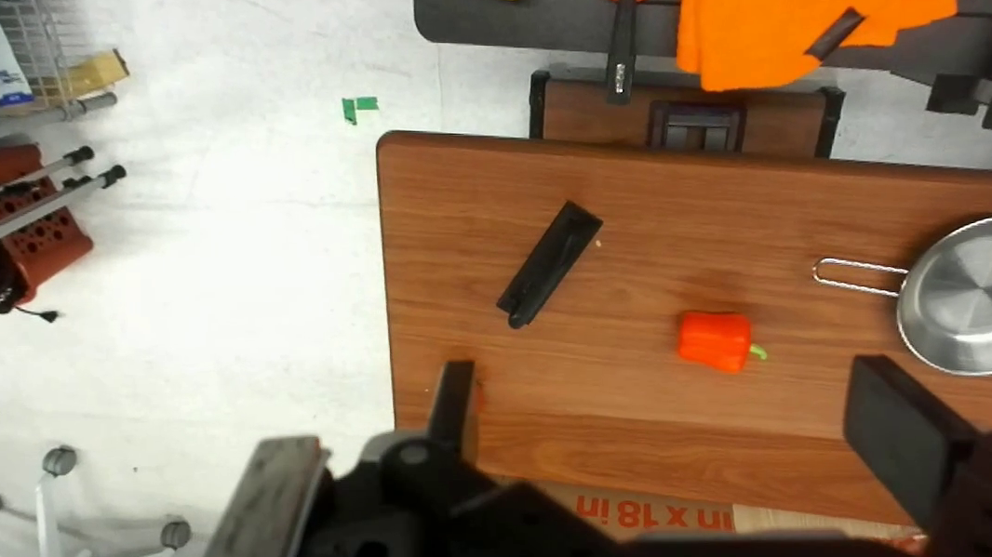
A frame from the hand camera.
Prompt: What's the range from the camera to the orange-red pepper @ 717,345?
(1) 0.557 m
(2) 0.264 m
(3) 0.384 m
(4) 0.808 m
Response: 1

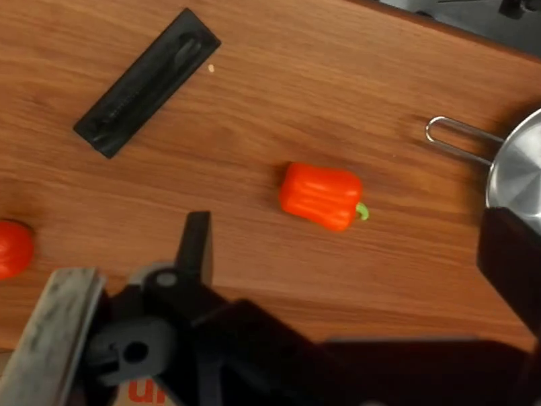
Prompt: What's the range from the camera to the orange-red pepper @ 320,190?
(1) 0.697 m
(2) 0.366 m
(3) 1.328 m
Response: 2

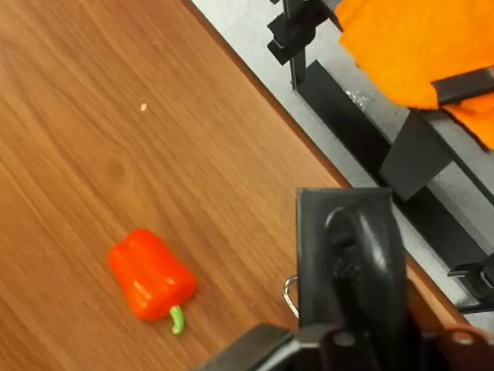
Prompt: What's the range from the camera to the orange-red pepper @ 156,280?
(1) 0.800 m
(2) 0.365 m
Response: 2

